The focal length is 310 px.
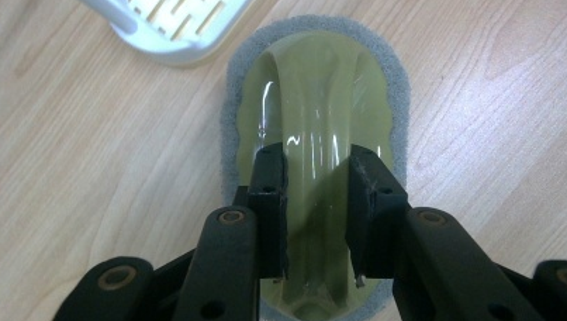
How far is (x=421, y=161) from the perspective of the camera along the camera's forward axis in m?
0.163

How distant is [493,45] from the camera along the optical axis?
0.158 meters

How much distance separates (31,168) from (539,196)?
29.3 cm

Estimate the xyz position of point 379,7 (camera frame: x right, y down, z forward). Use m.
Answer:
(0.051, -0.082, 0.163)

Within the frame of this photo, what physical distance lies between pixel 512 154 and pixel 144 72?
0.687ft

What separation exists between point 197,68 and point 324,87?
0.107 meters

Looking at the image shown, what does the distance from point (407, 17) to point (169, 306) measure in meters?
0.171

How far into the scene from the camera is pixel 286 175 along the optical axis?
90 mm

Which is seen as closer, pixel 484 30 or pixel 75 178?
pixel 484 30

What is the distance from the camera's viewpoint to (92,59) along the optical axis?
18.3 cm

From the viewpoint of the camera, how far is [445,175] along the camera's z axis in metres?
0.162

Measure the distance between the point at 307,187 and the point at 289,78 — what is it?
3.5 centimetres

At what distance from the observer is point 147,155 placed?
181 mm

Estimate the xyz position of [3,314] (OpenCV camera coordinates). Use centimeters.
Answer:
(-17.7, 9.8, 19.3)

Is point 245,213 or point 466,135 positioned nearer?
point 245,213

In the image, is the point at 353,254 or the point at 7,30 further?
the point at 7,30

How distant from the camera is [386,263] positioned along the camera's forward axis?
0.081 metres

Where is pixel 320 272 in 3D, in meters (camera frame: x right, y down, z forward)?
(0.011, 0.034, 0.093)

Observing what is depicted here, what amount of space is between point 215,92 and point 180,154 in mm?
42

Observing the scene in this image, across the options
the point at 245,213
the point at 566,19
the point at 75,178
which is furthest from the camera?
the point at 75,178

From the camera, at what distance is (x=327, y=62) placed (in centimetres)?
9.6

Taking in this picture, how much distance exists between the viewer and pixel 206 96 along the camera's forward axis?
17.6 centimetres

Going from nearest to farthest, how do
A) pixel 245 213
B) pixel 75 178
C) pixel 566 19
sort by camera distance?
1. pixel 245 213
2. pixel 566 19
3. pixel 75 178
